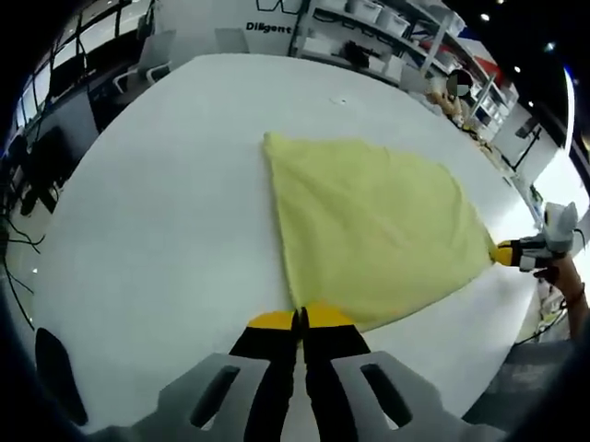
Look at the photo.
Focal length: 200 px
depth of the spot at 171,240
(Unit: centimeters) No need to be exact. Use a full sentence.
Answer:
The spot at 171,240 lies at roughly 13 cm from the camera.
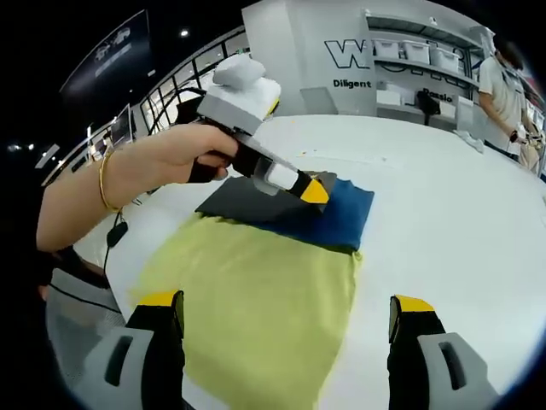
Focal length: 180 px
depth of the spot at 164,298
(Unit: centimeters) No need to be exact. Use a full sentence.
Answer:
The spot at 164,298 lies at roughly 8 cm from the camera.
